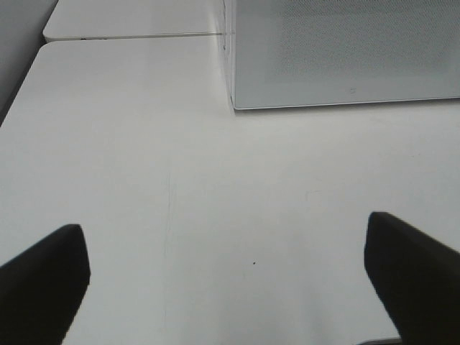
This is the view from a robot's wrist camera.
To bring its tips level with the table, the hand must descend 10.1 in.
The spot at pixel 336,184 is 0.0 in above the table.
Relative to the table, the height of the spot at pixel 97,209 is 0.0 in.
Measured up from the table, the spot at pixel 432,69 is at 2.7 in.
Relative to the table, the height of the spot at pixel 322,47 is 4.4 in.
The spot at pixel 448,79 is 1.9 in above the table.
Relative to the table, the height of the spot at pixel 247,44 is 5.0 in.
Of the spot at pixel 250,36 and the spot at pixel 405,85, the spot at pixel 405,85 is lower.
